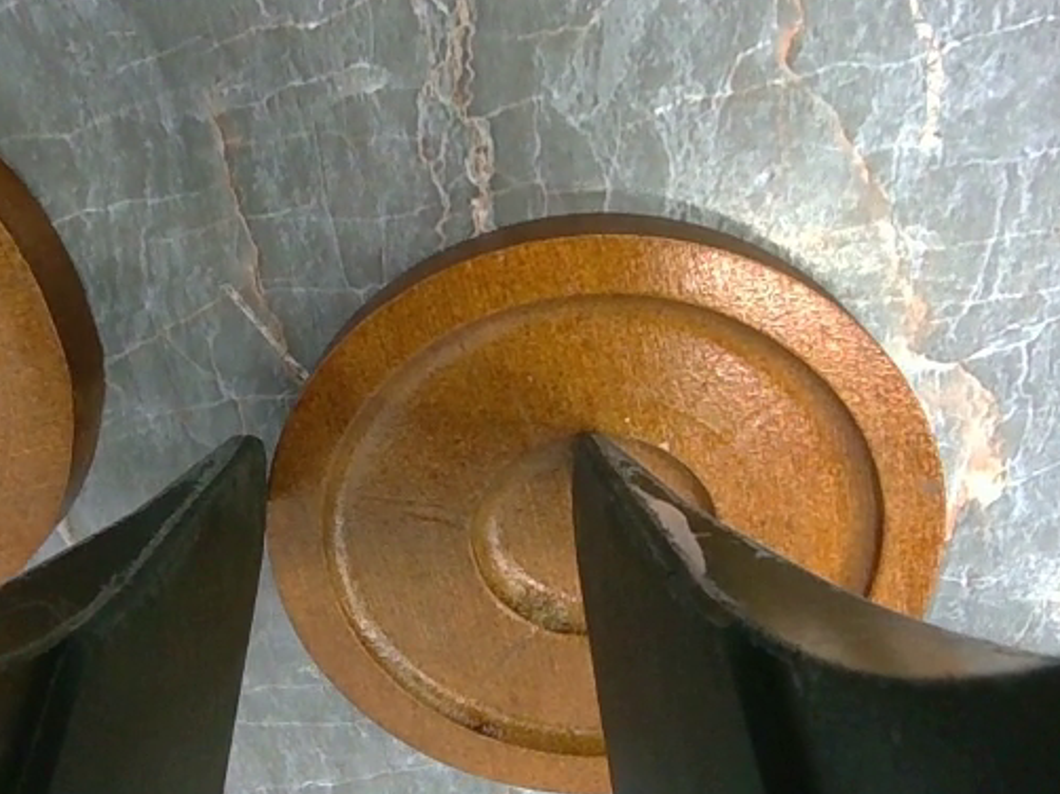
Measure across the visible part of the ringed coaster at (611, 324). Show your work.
Actual span ≈ 10.7 cm
Edge pixels: (306, 647), (863, 328)
Span in pixels = √((863 - 306)² + (647 - 328)²) = 642 px
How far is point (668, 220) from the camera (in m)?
0.138
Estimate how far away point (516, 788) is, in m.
0.187
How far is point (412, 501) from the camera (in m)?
0.153
